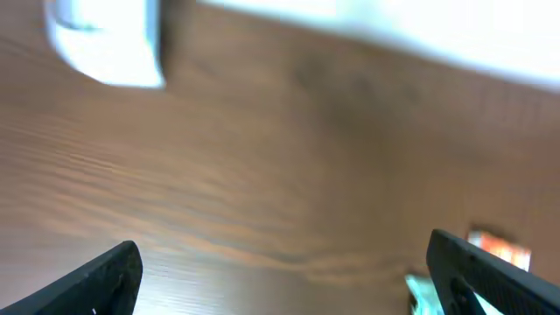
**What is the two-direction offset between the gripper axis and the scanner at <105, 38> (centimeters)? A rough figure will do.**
You'd move 19 centimeters to the left and 6 centimeters up.

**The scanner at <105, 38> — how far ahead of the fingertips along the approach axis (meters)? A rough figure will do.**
Close to 0.27 meters.

